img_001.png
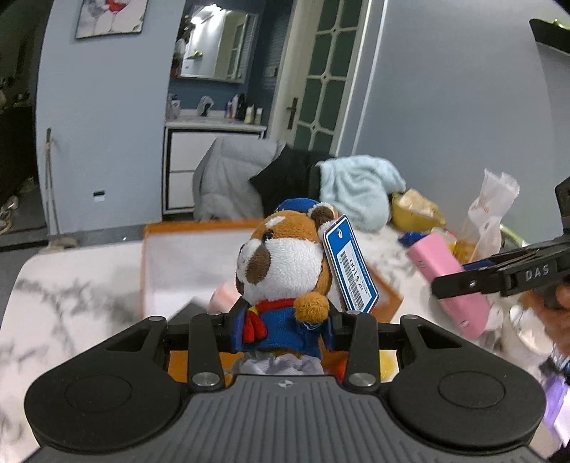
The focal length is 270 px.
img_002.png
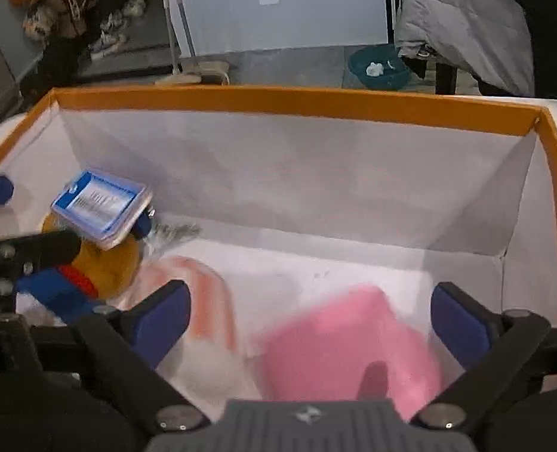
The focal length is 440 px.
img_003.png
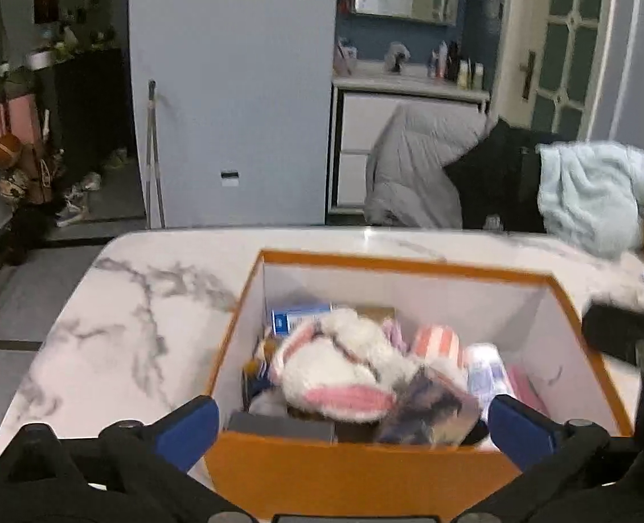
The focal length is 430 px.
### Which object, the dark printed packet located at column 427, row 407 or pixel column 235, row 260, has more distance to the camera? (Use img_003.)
Pixel column 235, row 260

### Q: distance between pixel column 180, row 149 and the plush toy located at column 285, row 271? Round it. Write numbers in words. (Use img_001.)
One hundred eighty-two centimetres

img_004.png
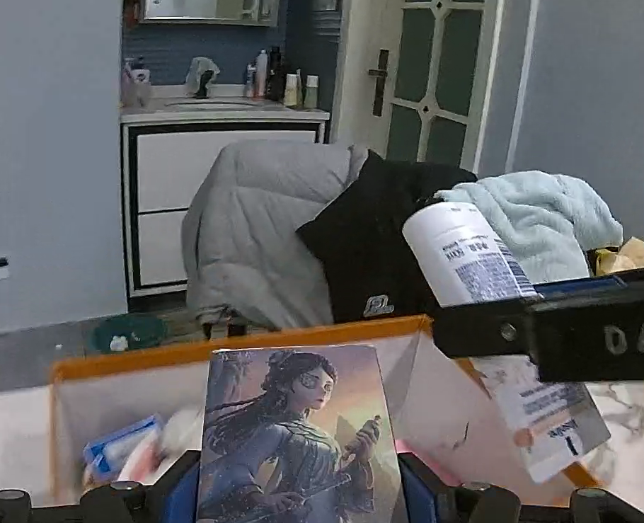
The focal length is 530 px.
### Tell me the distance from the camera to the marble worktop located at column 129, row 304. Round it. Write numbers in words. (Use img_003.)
Fifty-one centimetres

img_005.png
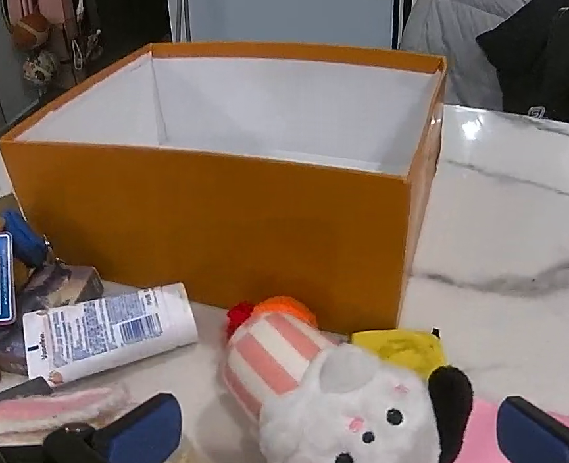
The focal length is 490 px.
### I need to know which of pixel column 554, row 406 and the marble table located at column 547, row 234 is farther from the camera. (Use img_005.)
The marble table located at column 547, row 234

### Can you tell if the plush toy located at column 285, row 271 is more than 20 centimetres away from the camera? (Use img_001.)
No

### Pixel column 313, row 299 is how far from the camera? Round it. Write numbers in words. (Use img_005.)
Twenty-nine centimetres

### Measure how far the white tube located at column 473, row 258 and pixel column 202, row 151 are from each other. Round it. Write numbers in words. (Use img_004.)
One hundred seventy-three centimetres

